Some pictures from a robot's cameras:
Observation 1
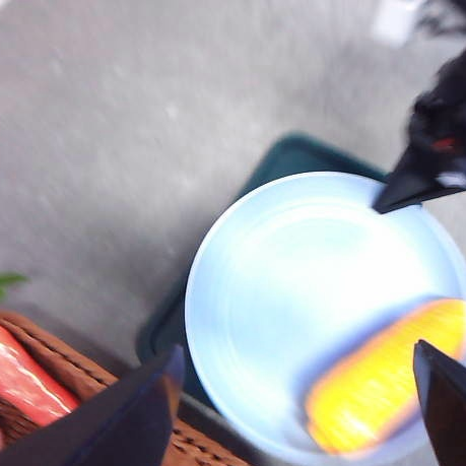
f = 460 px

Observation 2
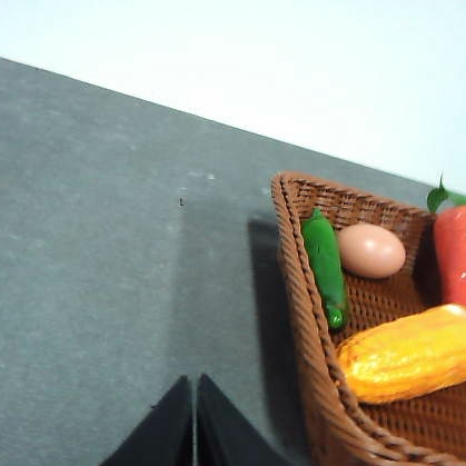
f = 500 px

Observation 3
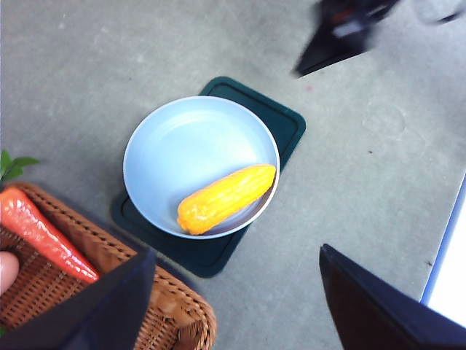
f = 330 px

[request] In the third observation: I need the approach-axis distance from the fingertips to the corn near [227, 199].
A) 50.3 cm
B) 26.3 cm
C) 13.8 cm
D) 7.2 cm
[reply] B
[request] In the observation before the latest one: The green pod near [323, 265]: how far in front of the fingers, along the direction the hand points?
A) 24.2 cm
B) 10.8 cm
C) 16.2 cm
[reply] A
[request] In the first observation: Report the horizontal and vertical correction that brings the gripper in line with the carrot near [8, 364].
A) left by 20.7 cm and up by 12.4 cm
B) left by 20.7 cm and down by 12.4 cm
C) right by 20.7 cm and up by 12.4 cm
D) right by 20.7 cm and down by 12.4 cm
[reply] B
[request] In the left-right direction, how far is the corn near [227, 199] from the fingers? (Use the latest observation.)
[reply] left by 1.4 cm
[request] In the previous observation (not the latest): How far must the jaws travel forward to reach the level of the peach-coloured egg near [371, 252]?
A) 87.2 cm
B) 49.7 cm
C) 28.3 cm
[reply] C
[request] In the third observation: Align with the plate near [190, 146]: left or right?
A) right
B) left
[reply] B
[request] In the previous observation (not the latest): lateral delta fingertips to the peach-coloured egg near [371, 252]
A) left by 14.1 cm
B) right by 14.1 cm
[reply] B
